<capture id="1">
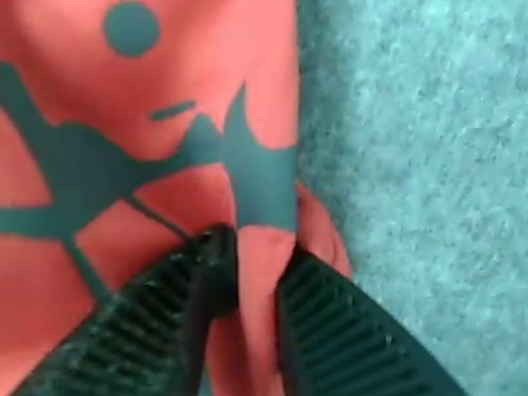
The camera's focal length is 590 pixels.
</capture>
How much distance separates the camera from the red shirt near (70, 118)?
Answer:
roughly 0.119 m
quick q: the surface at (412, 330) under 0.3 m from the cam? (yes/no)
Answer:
yes
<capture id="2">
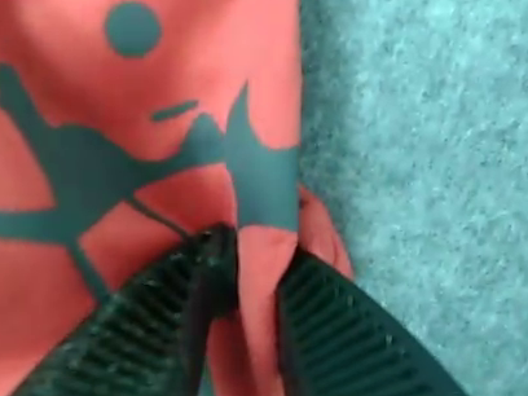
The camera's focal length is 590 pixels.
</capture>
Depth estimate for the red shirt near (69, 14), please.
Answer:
roughly 0.109 m
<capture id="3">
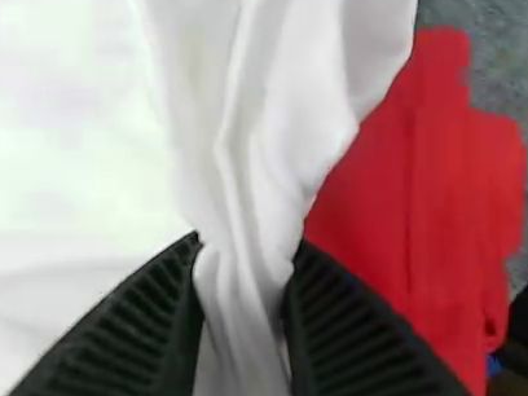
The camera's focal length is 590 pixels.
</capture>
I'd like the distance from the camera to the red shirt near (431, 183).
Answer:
roughly 0.213 m
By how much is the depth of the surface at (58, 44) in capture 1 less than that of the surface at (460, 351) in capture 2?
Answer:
0.025 m
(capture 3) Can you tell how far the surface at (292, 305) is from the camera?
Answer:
roughly 0.107 m
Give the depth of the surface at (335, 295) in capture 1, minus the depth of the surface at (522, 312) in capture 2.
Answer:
-0.026 m
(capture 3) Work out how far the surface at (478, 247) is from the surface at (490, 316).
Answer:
roughly 0.024 m
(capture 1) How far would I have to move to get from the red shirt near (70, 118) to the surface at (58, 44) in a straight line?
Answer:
roughly 0.015 m
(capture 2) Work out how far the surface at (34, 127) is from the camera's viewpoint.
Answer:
roughly 0.118 m
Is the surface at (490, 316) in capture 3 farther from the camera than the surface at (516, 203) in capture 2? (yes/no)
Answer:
yes
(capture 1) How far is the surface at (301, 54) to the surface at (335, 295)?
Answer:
roughly 0.049 m
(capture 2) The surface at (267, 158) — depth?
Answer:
roughly 0.113 m
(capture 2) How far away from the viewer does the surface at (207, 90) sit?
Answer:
roughly 0.115 m
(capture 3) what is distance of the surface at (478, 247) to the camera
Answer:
roughly 0.211 m
